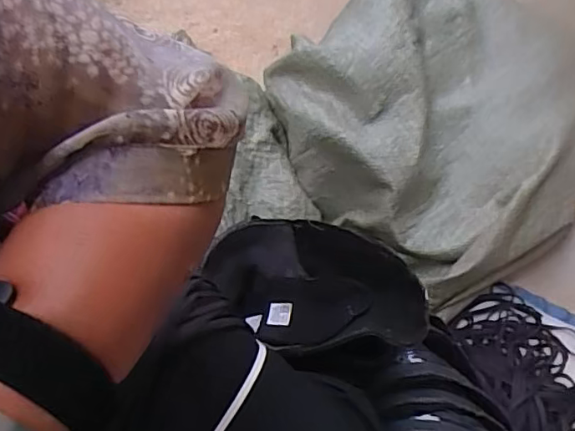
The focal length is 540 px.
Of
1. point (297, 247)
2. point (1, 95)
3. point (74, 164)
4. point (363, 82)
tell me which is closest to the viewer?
point (1, 95)

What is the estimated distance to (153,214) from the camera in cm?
21.0

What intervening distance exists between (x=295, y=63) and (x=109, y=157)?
0.587 metres

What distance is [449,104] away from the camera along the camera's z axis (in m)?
0.785

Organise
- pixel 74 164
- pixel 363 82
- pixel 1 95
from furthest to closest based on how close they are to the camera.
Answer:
pixel 363 82 > pixel 74 164 > pixel 1 95

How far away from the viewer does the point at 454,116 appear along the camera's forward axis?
2.556 feet

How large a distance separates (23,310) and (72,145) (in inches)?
2.48

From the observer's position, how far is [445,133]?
78.3cm

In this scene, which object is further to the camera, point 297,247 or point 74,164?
point 297,247

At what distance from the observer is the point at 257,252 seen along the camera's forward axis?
62.4cm

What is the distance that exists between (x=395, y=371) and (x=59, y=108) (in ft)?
1.620

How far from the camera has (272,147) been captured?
82.7 centimetres

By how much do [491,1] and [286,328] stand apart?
618 mm

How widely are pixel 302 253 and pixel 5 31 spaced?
1.485 ft

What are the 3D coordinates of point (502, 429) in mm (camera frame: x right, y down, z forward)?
(241, 240, 601)

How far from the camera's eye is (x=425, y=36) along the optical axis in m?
0.778

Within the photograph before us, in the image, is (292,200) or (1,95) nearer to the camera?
(1,95)

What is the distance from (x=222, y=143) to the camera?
0.234m

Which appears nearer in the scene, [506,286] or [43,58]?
[43,58]

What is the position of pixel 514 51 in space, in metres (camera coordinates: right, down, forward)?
(0.341, -0.247, 0.808)

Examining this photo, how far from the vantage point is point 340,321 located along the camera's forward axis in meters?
0.555

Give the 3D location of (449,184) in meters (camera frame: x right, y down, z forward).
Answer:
(0.234, -0.045, 0.777)

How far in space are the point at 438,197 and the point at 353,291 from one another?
0.280 m
